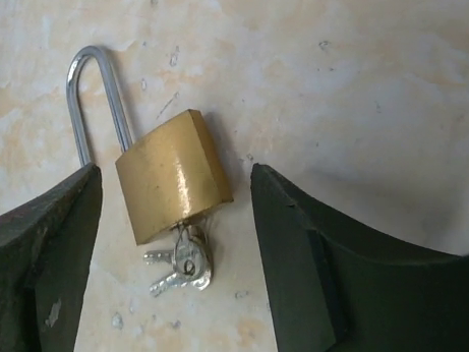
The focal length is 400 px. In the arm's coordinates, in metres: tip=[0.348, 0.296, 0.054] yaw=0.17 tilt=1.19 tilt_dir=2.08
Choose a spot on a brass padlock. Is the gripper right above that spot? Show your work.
Brass padlock: pixel (172, 176)
Going straight down, the gripper lands at: (213, 176)
Gap right in the image ≈ -0.021 m
Gap up in the image ≈ 0.001 m
Image right, in the arm's axes = (cos(yaw), sin(yaw)) = (cos(0.17), sin(0.17)) = (0.986, 0.169)
Image up, in the arm's axes = (-sin(yaw), cos(yaw)) = (-0.169, 0.986)
Move = gap right * image right + gap up * image up = -0.021 * (0.986, 0.169) + 0.001 * (-0.169, 0.986) = (-0.021, -0.003) m
New position = tip + move = (0.348, 0.296) + (-0.021, -0.003) = (0.327, 0.293) m
Length of the move = sqrt((-0.021)^2 + (-0.003)^2) = 0.021 m
Lined up (within 0.02 m)? 0.021 >= 0.02, so no
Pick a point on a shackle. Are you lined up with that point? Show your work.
Shackle: pixel (91, 52)
Going straight down, the gripper lands at: (213, 176)
Gap right in the image ≈ -0.091 m
Gap up in the image ≈ 0.077 m
Image right, in the arm's axes = (cos(yaw), sin(yaw)) = (cos(0.17), sin(0.17)) = (0.986, 0.169)
Image up, in the arm's axes = (-sin(yaw), cos(yaw)) = (-0.169, 0.986)
Move = gap right * image right + gap up * image up = -0.091 * (0.986, 0.169) + 0.077 * (-0.169, 0.986) = (-0.103, 0.061) m
New position = tip + move = (0.348, 0.296) + (-0.103, 0.061) = (0.245, 0.357) m
Length of the move = sqrt((-0.103)^2 + 0.061^2) = 0.120 m
Lined up (within 0.02 m)? 0.120 >= 0.02, so no
